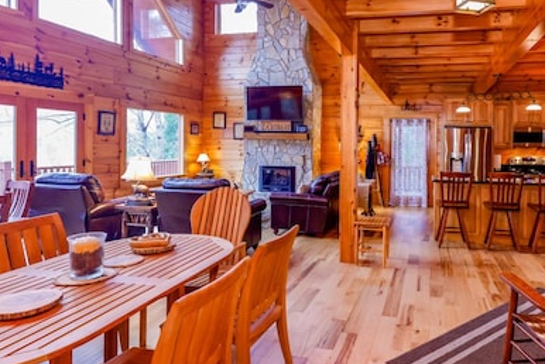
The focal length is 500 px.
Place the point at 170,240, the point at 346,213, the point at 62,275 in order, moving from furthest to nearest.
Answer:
the point at 346,213, the point at 170,240, the point at 62,275

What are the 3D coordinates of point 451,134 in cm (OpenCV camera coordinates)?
(372, -97, 1032)

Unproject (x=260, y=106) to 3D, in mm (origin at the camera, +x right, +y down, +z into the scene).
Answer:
(-243, -1603, 10862)

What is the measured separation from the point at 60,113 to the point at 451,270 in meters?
6.17

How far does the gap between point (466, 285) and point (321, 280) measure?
1.37 metres

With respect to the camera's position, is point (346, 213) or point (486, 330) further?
point (346, 213)

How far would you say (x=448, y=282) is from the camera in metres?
4.68

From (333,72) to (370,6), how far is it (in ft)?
22.9

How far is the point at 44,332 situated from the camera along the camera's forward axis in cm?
143

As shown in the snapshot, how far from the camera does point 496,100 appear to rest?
10.1m

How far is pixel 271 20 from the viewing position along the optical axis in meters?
11.1

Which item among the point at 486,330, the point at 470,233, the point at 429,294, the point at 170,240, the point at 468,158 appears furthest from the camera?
the point at 468,158

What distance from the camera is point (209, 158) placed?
1181 centimetres

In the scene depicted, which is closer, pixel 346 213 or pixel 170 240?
pixel 170 240

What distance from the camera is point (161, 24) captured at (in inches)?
422

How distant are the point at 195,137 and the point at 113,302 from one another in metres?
10.2

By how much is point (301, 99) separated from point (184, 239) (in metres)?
8.04

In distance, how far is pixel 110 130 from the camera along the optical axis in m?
8.88

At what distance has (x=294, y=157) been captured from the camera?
1081 centimetres

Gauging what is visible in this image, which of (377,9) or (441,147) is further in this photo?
(441,147)

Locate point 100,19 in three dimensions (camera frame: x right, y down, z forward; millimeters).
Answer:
(-2930, -2778, 8907)

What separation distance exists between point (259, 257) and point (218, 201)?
5.06 feet

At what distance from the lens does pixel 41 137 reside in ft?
24.9
